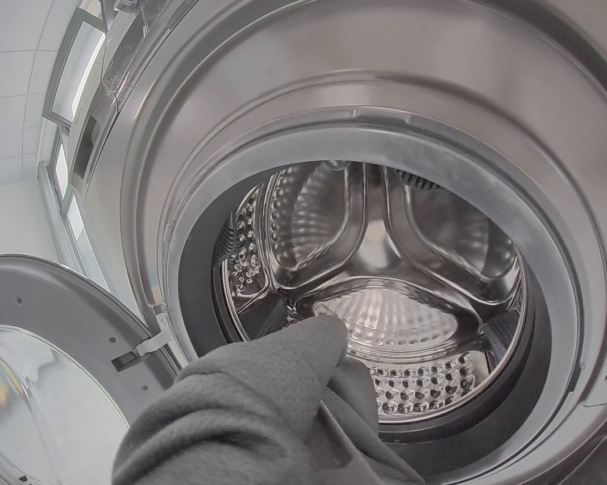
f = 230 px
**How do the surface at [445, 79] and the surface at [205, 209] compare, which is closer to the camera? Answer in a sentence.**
The surface at [445, 79] is closer.

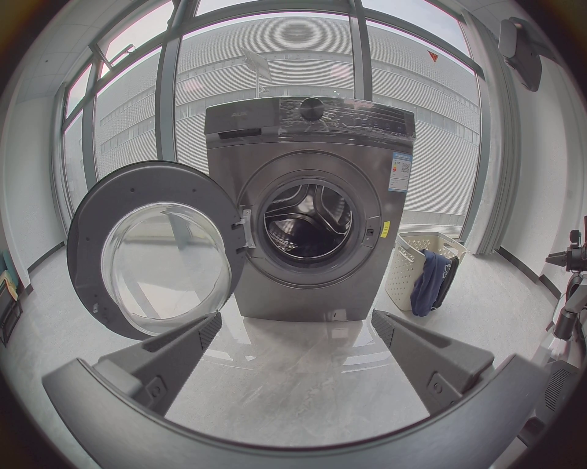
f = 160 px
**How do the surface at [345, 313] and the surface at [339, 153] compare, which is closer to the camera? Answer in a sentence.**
The surface at [339, 153] is closer.

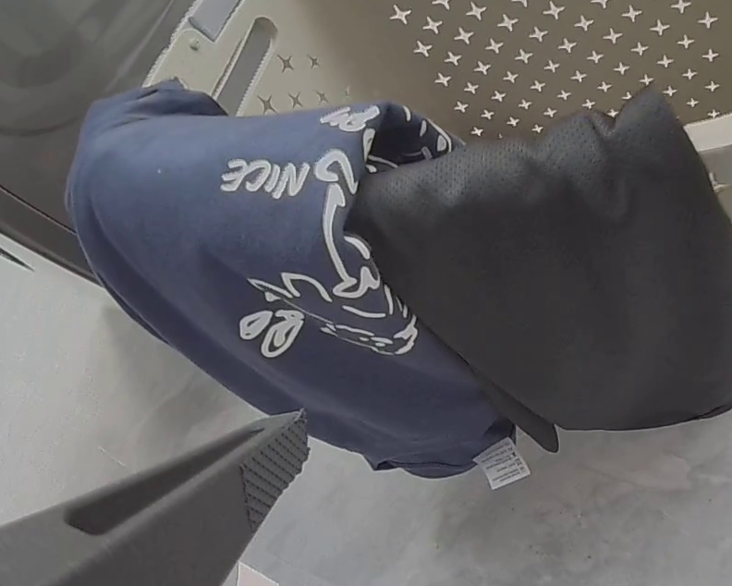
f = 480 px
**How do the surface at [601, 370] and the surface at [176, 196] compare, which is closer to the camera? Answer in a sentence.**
The surface at [176, 196] is closer.

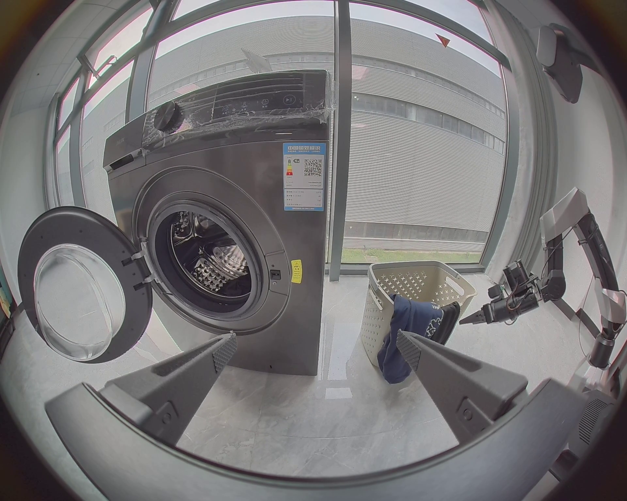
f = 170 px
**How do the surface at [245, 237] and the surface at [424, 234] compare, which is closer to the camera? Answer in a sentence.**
The surface at [245, 237] is closer.

